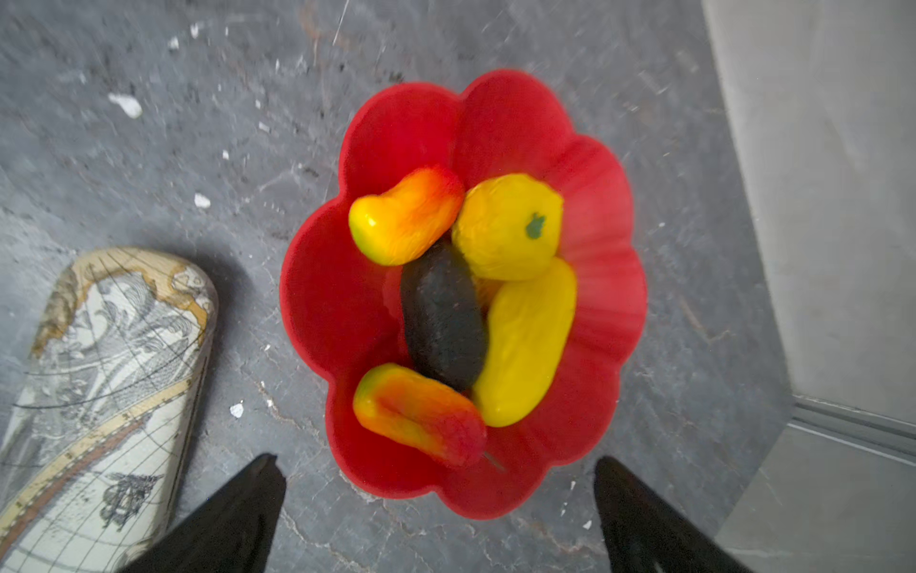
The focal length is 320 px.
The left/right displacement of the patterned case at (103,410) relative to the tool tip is 0.145 meters to the left.
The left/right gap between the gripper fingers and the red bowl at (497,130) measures 0.037 meters to the right.
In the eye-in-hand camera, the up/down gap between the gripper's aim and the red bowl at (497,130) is 0.078 meters up.
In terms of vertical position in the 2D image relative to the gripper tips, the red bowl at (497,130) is further up.
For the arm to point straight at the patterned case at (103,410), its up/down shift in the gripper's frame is 0.021 meters down.
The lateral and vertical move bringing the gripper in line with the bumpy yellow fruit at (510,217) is 0.039 meters to the right and 0.039 meters up.
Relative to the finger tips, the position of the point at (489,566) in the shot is lower.
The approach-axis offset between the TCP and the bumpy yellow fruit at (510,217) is 0.108 meters.
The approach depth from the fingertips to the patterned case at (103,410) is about 0.040 meters.
